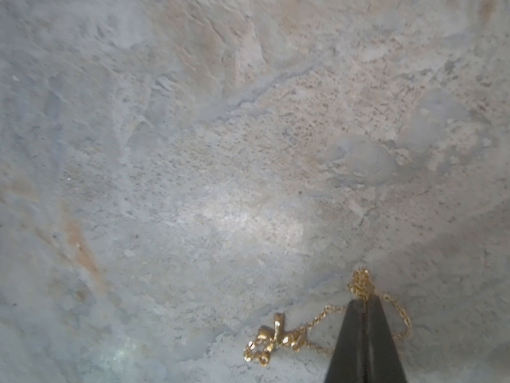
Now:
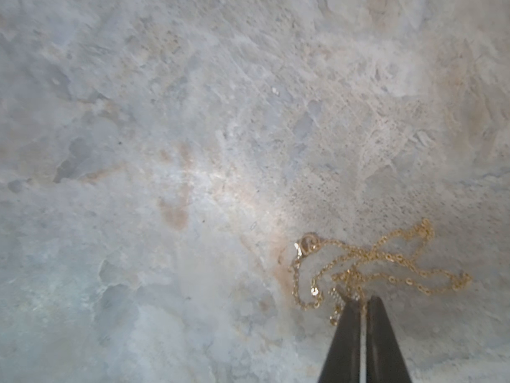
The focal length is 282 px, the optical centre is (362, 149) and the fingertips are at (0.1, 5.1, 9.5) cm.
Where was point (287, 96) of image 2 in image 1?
[28, 81]
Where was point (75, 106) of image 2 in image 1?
out of view
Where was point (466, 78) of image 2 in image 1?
[184, 6]
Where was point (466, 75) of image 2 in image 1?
[183, 4]
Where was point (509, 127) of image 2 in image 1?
[245, 45]
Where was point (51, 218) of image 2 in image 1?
out of view
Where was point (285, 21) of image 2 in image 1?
out of view
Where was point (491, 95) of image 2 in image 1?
[215, 16]
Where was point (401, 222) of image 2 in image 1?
[176, 176]
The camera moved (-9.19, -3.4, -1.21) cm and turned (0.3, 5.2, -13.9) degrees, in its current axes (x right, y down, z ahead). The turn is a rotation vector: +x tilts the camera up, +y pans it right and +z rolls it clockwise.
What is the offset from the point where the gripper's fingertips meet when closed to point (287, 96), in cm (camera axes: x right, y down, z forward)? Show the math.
In image 1: (28, 81)
Lens distortion: small
Without the rotation = (28, 81) rotated by (-0.3, -5.2, 13.9) degrees = (-9, -16)
Disparity in x = -9 - 287 = -296 px
Pixels from centre = -9 - 362 = -371 px
Depth = (focal length * move right - pixels from centre * move ahead) / disparity = (282 * (-9.19) - (-371) * (-1.21)) / (-296) = (-2591.58 - 448.91) / (-296) = -3040.49 / (-296) = 10.3 cm
Right of the camera = (x - centre x) * depth / focal length = (287 - 362) * 10.3 / 282 = -2.7 cm
Down from the camera = (y - centre y) * depth / focal length = (96 - 149) * 10.3 / 282 = -1.9 cm
From the fingertips = (right, down, depth) - fingertips = (-2.7, -1.9, 10.3) - (0.1, 5.1, 9.5) = (-2.8, -7.0, 0.8) cm
Between the fingers? no
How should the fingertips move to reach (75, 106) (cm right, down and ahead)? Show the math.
In image 1: out of view, so can't triangulate
Depth ~ 10.3 cm
Right of the camera = (x - centre x) * depth / focal length = (75 - 362) * 10.3 / 282 = -10.5 cm
Down from the camera = (y - centre y) * depth / focal length = (106 - 149) * 10.3 / 282 = -1.6 cm
From the fingertips = (right, down, depth) - fingertips = (-10.5, -1.6, 10.3) - (0.1, 5.1, 9.5) = (-10.6, -6.7, 0.8) cm
Between the fingers? no
